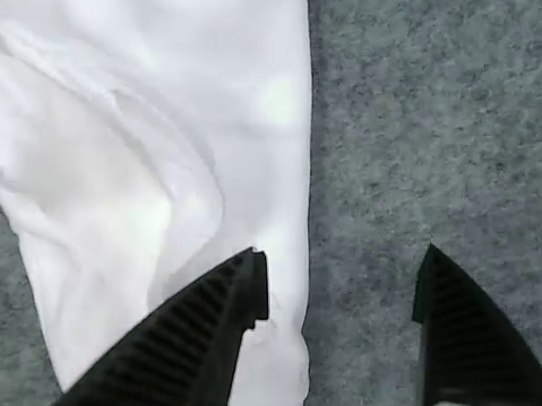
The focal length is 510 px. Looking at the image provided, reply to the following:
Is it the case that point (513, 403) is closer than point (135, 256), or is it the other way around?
point (513, 403)

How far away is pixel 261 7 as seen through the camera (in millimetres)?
154

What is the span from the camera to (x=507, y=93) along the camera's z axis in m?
0.167

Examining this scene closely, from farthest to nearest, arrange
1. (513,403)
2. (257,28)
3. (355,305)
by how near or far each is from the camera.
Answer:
(355,305)
(257,28)
(513,403)

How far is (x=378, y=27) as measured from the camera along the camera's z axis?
158mm

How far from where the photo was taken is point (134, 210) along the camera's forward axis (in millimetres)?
178

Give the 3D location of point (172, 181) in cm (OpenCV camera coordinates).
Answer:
(-3.3, -0.7, 17.3)

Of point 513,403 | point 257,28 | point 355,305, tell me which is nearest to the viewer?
point 513,403

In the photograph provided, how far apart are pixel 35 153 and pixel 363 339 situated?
0.457 feet

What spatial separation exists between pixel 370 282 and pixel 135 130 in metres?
0.102

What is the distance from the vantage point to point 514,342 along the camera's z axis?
95 mm

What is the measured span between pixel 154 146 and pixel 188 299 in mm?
72

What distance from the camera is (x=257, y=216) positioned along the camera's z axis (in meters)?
0.176

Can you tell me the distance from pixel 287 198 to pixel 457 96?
0.216ft

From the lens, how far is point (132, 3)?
155 millimetres

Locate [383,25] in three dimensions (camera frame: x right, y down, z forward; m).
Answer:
(0.035, -0.055, 0.158)

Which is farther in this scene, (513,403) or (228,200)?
(228,200)

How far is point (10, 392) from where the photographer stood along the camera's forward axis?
21.7 cm

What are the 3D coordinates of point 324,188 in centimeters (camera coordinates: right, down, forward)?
(1.9, -0.5, 18.0)

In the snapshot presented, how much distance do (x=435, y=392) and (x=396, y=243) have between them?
0.365 ft

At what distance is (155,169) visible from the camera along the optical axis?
0.564 ft
